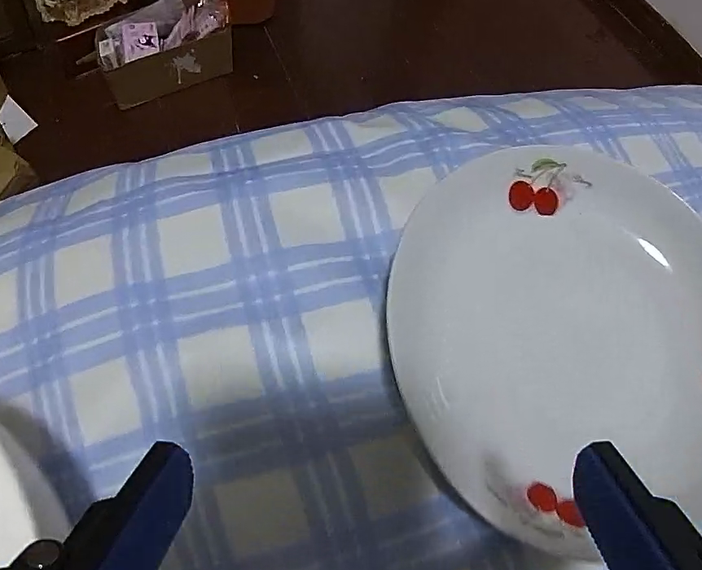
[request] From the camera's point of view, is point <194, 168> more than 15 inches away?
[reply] No.
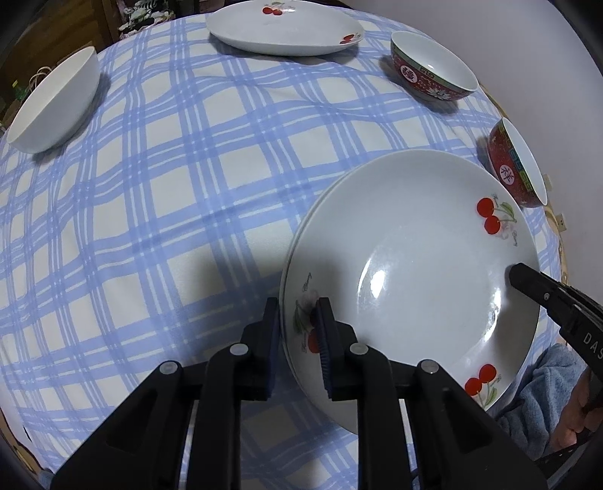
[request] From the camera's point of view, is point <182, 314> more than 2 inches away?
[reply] Yes.
